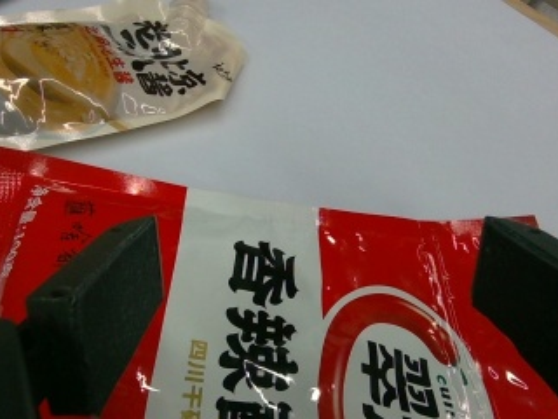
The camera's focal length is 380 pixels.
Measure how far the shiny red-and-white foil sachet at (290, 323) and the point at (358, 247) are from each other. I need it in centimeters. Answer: 4.7 centimetres
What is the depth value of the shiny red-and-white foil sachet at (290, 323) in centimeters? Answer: 13.7 centimetres
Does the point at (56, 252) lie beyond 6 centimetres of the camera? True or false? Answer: True
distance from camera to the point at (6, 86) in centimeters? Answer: 15.1 centimetres
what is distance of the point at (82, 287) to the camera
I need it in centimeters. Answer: 6.4 centimetres
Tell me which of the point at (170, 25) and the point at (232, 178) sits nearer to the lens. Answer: The point at (232, 178)
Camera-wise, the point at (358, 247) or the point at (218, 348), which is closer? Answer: The point at (218, 348)
